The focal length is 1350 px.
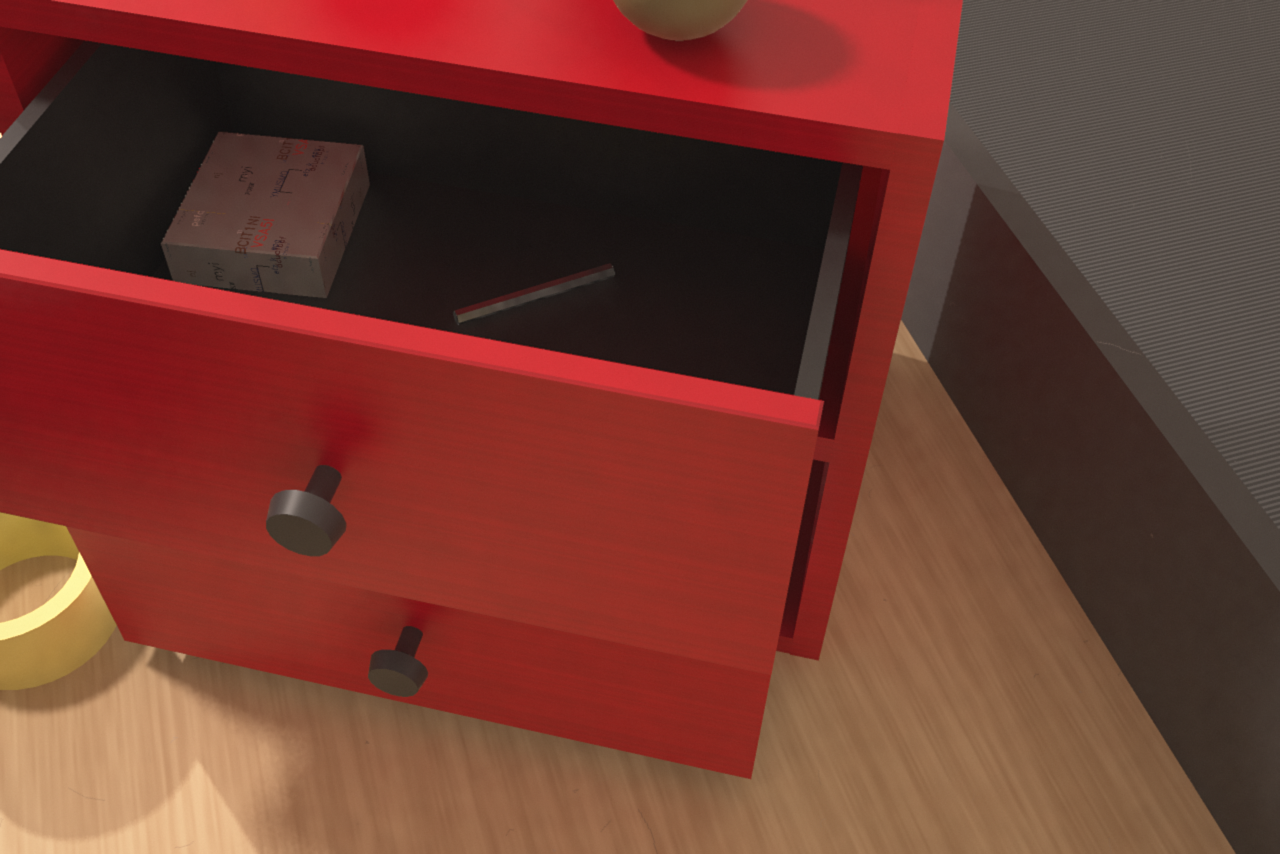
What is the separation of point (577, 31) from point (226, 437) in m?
0.198

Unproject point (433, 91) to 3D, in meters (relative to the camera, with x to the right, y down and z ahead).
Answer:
(-0.077, -0.125, 0.504)

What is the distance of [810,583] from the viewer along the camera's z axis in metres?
0.684

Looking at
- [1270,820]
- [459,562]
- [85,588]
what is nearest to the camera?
[459,562]

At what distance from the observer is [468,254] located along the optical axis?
26.26 inches

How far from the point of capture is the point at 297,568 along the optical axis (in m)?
0.540

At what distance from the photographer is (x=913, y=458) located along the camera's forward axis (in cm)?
83.0

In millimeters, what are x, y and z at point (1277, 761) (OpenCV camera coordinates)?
(293, 154, 622)

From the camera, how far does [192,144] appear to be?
2.187 feet

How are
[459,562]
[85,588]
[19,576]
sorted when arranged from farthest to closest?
1. [19,576]
2. [85,588]
3. [459,562]

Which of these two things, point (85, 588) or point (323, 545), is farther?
point (85, 588)

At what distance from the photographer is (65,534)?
2.454ft

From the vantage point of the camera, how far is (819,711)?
0.717 m

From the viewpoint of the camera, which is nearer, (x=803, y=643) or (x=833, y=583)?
(x=833, y=583)

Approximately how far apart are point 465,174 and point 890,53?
0.864ft

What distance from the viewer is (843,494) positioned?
626 mm

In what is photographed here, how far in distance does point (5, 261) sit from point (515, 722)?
1.134ft

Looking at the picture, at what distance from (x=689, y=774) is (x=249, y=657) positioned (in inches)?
9.21

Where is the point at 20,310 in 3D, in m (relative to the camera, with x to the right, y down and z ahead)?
(-0.208, -0.039, 0.453)

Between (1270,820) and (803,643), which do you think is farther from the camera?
(803,643)

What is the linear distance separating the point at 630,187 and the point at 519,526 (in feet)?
0.817

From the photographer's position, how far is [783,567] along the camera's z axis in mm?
465

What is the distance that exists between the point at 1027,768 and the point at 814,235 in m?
0.296
